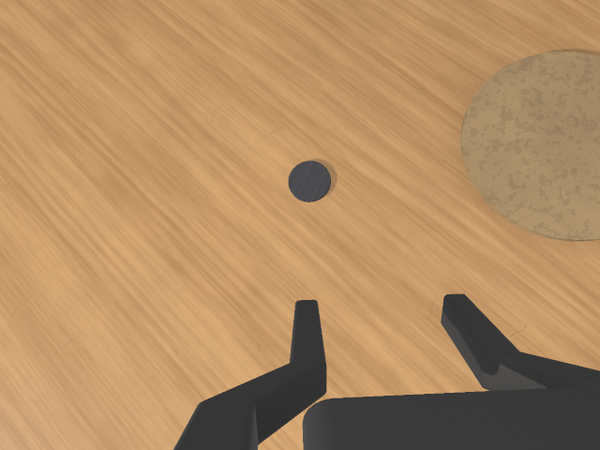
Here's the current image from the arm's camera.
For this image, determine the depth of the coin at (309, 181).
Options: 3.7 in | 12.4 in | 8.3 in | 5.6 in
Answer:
8.3 in
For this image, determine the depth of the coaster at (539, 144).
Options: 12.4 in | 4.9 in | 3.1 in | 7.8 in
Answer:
7.8 in
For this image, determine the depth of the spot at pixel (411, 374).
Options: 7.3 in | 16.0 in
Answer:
7.3 in
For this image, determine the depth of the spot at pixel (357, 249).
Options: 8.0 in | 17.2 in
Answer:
8.0 in
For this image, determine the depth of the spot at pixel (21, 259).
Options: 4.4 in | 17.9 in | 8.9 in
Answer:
8.9 in
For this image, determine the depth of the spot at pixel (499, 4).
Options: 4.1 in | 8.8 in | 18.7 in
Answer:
8.8 in
